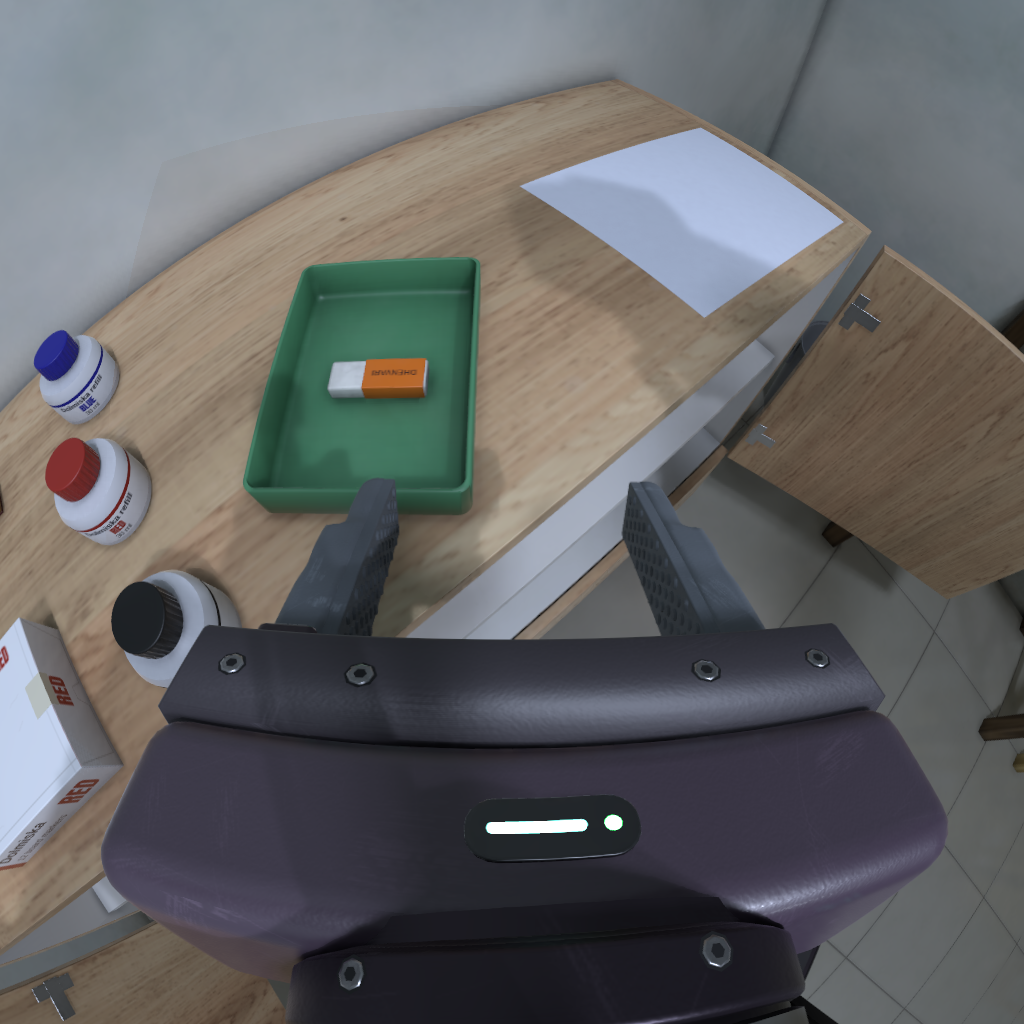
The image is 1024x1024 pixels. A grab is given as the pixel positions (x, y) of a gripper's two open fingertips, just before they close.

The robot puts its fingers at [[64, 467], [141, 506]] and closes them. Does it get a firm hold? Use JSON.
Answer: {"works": true}

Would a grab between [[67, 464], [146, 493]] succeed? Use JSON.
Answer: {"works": true}

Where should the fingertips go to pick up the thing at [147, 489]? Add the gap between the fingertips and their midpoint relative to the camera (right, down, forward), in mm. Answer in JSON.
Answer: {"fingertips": [[57, 529], [139, 442]], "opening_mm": 81, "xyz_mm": [-261, -16, 251]}

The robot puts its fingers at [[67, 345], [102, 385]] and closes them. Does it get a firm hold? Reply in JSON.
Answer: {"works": true}

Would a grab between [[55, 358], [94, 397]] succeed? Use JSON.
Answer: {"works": true}

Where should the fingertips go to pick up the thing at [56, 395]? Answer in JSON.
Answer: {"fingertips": [[40, 418], [108, 331]]}

